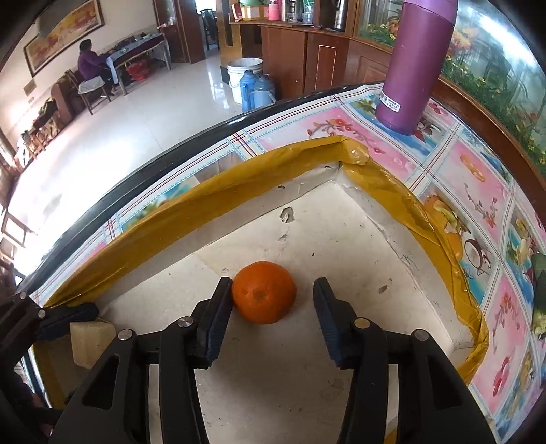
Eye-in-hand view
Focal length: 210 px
Q1. What distance is there between the yellow-rimmed foam box seen at column 382, row 177 and the spot at pixel column 336, row 319? I need it in centimetres.
A1. 8.9 centimeters

Q2. Depth check: which is nearer the camera, the yellow-rimmed foam box seen at column 382, row 177 or the spot at pixel column 420, row 146?
A2. The yellow-rimmed foam box seen at column 382, row 177

Q3. What's the camera's distance to the spot at pixel column 209, row 175? I need it in centimetres.
A3. 17.1 centimeters

Q4. Distance of the spot at pixel column 210, row 274 relative to the spot at pixel column 420, row 146? I need it in centimetres.
A4. 27.4 centimeters

Q5. Estimate the camera's range to the spot at pixel column 210, row 274. I need it in centimetres.
A5. 13.2 centimeters

Q6. Does the gap between the lens and the spot at pixel column 336, row 319 exceed 10 centimeters?
A6. No

Q7. i need the depth for the spot at pixel column 322, row 387
I need it in centimetres.
A7. 9.7 centimeters

